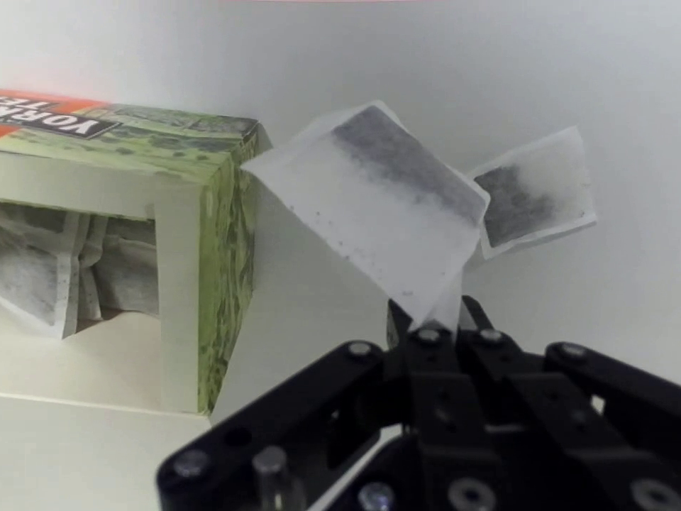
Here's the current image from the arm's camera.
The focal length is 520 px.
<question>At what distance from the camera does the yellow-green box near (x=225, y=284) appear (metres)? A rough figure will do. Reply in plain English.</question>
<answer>The depth is 0.27 m.</answer>
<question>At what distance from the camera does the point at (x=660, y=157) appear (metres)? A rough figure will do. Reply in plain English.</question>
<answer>The depth is 0.33 m.</answer>
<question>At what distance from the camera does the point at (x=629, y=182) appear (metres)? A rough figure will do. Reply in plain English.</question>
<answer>The depth is 0.34 m.</answer>
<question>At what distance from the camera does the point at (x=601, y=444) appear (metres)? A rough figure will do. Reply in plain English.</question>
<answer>The depth is 0.08 m.</answer>
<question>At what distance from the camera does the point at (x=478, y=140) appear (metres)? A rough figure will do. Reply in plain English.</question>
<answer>The depth is 0.32 m.</answer>
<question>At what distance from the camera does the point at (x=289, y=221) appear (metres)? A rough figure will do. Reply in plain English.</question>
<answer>The depth is 0.35 m.</answer>
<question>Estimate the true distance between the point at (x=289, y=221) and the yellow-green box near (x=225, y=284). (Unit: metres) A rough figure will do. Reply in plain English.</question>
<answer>Just about 0.10 m.</answer>
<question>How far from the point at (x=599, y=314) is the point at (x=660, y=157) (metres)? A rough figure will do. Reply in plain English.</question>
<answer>Looks like 0.12 m.</answer>
